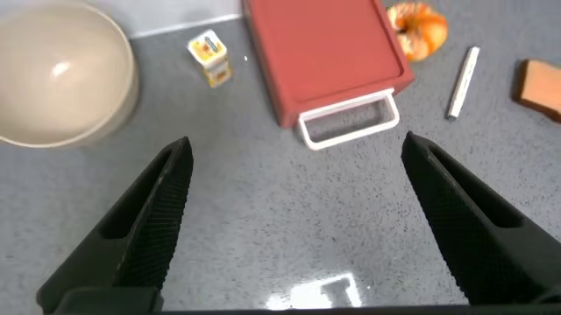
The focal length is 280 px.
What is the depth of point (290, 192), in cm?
43.8
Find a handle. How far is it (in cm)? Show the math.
Location: (318, 113)
Edges: (344, 101), (354, 138)
Apparent size = √((354 - 344)² + (138 - 101)²) = 38 px
Actual size ≈ 5.8 cm
Distance = focal length · actual size / apparent size = 280 · 5.8 / 38 = 42.7 cm
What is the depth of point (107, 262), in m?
0.067
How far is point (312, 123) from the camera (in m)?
0.462
